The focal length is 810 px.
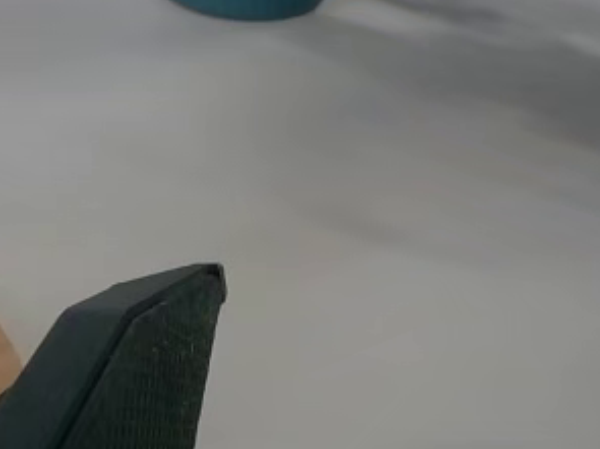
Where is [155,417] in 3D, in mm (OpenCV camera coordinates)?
(-14, 19, 82)

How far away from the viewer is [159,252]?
228mm

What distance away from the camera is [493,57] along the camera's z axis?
33.3 centimetres

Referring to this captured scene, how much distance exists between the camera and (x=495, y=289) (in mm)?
225

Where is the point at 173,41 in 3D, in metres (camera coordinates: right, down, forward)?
(-0.048, -0.071, 0.325)

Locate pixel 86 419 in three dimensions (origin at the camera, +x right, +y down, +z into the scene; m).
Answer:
(-0.017, 0.016, 0.069)

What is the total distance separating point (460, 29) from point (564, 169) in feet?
0.347

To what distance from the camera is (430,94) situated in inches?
12.04

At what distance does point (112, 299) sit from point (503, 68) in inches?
10.76

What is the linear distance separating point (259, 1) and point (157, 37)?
44mm

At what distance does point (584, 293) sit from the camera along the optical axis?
225 millimetres

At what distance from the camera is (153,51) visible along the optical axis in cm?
31.8

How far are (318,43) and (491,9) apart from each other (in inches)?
3.79

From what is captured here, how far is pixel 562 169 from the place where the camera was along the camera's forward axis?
0.900 feet

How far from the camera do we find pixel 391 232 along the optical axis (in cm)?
24.2

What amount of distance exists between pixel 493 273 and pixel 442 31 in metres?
0.155

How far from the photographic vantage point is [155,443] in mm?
82

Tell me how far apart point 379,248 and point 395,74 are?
10.6 cm
